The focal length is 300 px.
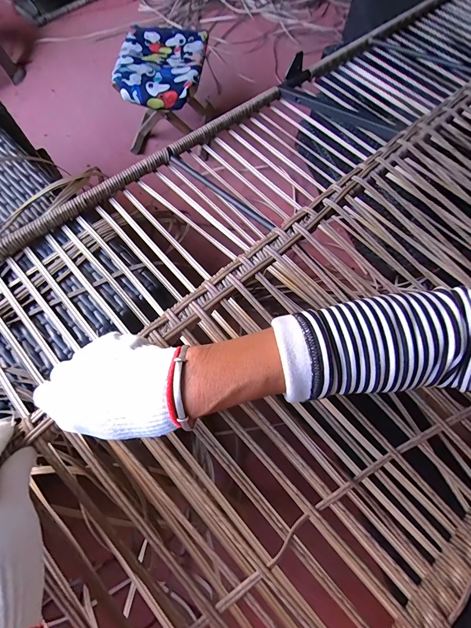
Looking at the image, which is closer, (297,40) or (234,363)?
(234,363)

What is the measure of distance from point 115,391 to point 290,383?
0.423 ft

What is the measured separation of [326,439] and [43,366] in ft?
1.16

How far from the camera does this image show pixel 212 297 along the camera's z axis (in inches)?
13.02

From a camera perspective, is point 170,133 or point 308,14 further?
point 308,14

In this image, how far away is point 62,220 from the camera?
439 mm

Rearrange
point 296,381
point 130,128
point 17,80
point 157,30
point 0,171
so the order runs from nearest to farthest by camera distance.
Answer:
point 296,381, point 0,171, point 157,30, point 130,128, point 17,80

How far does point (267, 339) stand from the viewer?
234 mm

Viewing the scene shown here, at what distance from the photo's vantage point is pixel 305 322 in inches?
9.05

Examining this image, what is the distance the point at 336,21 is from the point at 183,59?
3.102 feet

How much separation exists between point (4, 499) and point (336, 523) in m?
0.30

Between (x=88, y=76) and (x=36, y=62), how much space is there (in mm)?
255

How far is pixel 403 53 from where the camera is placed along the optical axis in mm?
657

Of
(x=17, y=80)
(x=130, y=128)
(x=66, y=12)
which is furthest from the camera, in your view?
(x=66, y=12)

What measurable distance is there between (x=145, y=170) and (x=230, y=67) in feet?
3.60

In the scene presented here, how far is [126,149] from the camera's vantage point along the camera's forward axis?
104.1 cm

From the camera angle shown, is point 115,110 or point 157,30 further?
point 115,110

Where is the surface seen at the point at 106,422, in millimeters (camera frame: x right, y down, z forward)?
(-94, 79, 219)

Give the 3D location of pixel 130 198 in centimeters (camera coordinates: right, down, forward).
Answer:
(-16.3, -18.1, 47.0)

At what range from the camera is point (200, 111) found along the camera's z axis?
1.07m

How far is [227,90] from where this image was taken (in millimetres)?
1183

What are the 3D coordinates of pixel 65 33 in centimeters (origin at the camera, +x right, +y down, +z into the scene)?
(-73.9, -122.4, 131.0)

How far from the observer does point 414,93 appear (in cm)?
61.2
